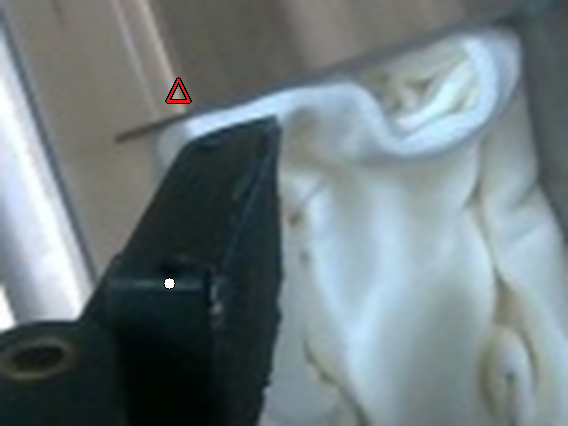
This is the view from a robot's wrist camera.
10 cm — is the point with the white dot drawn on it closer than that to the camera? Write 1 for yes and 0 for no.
1
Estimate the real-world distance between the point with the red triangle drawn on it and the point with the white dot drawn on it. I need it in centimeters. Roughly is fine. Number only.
10
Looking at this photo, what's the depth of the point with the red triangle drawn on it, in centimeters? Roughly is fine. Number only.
17
